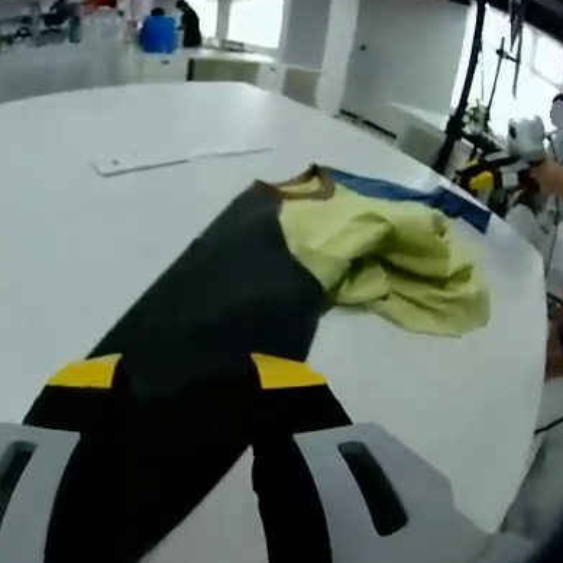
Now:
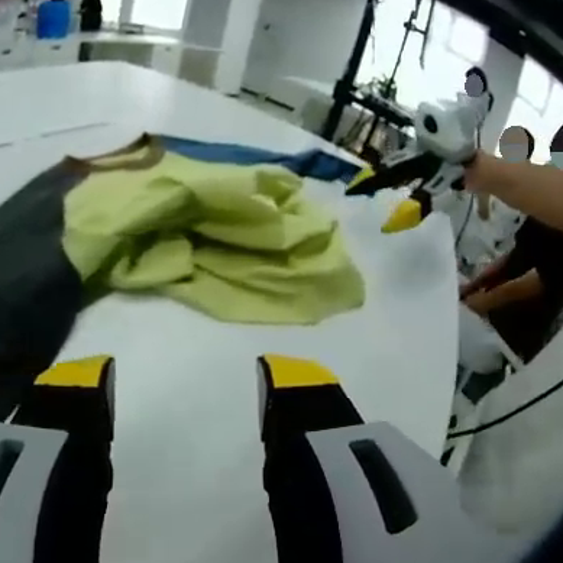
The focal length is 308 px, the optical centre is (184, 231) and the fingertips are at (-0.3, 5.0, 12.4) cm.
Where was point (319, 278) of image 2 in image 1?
[466, 300]
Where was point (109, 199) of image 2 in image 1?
[317, 226]
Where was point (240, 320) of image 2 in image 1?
[420, 332]
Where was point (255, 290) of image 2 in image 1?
[427, 308]
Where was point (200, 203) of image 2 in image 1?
[396, 237]
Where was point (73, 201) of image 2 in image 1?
[287, 226]
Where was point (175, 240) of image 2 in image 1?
[375, 266]
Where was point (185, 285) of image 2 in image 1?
[384, 302]
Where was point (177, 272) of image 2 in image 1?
[380, 292]
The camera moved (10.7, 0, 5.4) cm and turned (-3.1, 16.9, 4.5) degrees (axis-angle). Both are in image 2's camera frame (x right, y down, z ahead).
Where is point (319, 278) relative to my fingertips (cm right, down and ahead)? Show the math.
Same point in image 1: (466, 300)
Lens distortion: too large to triangulate
Depth by eye ≈ 22.1 cm
Right of the camera ≈ 10.5 cm
Down from the camera ≈ 3.7 cm
From the fingertips = (right, down, depth) - fingertips = (10.5, 3.7, 22.1) - (-0.3, 5.0, 12.4) = (10.8, -1.3, 9.7) cm
Between the fingers? no
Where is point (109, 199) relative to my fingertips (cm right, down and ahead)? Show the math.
Same point in image 1: (317, 226)
Lens distortion: too large to triangulate
Depth by eye ≈ 25.4 cm
Right of the camera ≈ -6.4 cm
Down from the camera ≈ -2.8 cm
From the fingertips = (right, down, depth) - fingertips = (-6.4, -2.8, 25.4) - (-0.3, 5.0, 12.4) = (-6.1, -7.8, 13.0) cm
Between the fingers? no
